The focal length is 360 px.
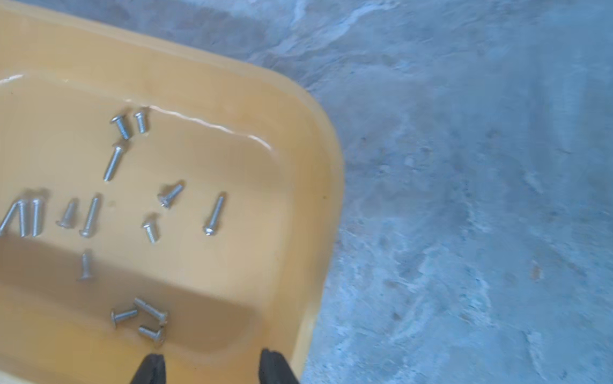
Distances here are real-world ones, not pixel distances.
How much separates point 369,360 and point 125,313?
0.493 feet

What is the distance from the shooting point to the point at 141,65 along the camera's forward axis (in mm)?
183

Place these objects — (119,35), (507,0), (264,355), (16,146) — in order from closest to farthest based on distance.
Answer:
(264,355)
(119,35)
(16,146)
(507,0)

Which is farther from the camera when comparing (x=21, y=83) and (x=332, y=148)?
(x=21, y=83)

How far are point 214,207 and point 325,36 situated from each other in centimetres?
13.3

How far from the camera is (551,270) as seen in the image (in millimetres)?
269

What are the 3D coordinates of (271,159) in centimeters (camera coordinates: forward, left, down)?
(23.7, 2.5, -2.0)

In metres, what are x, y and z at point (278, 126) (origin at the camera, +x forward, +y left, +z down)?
(0.215, 0.018, -0.036)

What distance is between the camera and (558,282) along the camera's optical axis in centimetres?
26.9

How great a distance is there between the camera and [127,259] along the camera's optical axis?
214 millimetres

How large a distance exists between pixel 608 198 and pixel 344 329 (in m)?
0.180

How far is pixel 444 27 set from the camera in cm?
27.1

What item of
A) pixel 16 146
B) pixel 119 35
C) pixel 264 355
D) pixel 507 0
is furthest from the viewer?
pixel 507 0

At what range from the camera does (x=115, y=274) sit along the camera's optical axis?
0.212m

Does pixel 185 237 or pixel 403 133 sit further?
pixel 403 133

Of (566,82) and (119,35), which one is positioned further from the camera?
(566,82)

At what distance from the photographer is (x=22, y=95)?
0.204 metres

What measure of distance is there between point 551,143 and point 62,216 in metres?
0.318

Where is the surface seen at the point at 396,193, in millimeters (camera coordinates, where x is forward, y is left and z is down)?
(254, -53, 0)

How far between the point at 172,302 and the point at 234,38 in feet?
0.555

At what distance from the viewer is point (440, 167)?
0.261 m

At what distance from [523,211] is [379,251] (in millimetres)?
92

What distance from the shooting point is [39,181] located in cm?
20.5
